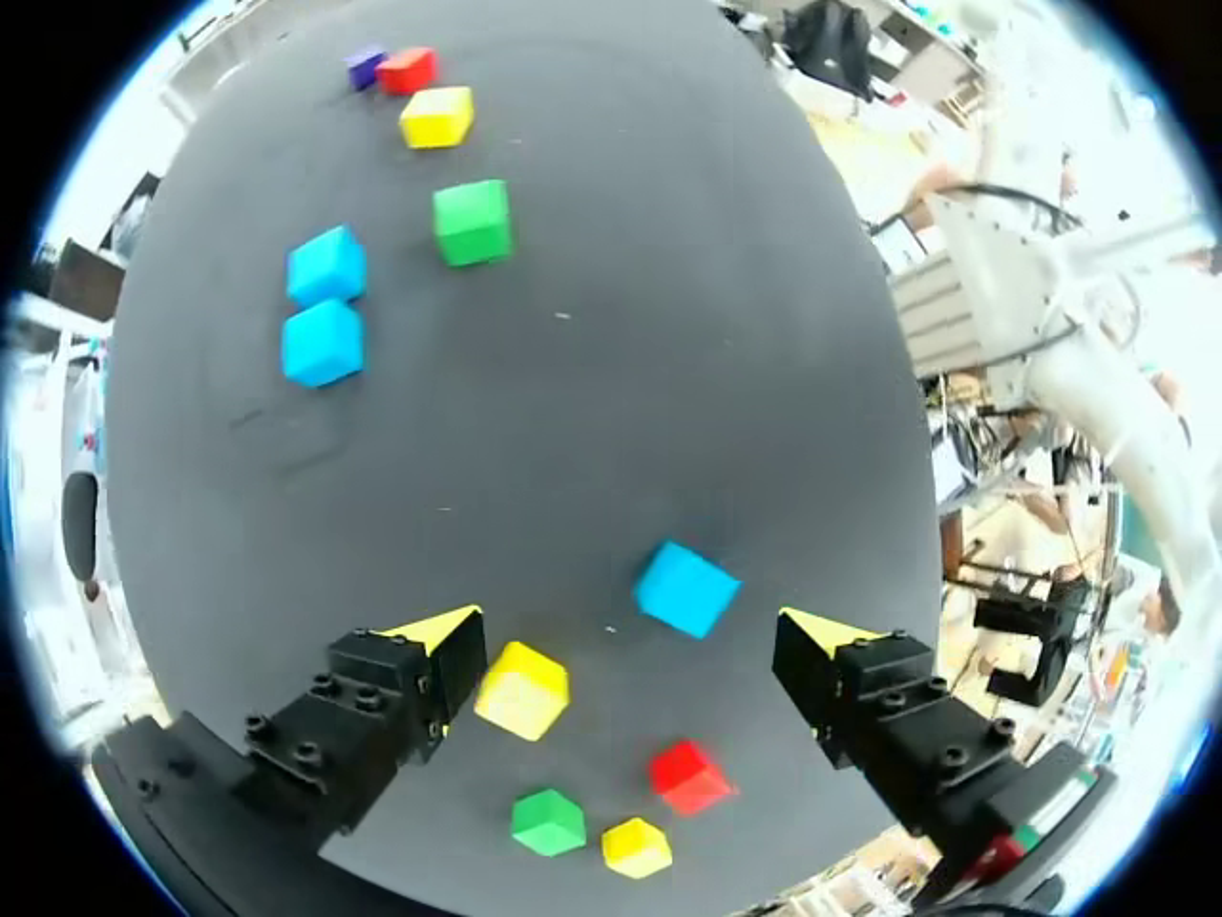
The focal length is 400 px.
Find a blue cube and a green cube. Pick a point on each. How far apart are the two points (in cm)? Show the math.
Blue cube: pixel (684, 591), depth: about 15.7 cm
Green cube: pixel (468, 211), depth: about 14.3 cm
Gap in the image plane: about 19.0 cm
Depth gap = 15.7 - 14.3 = 1.4 cm
Straight-line distance = sqrt(gap in the image plane^2 + depth gap^2) = sqrt(19.0^2 + 1.4^2) = 19.1 cm
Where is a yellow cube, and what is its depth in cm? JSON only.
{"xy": [524, 692], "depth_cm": 14.5}
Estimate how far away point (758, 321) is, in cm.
19.8
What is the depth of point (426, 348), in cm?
16.9
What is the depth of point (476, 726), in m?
0.169
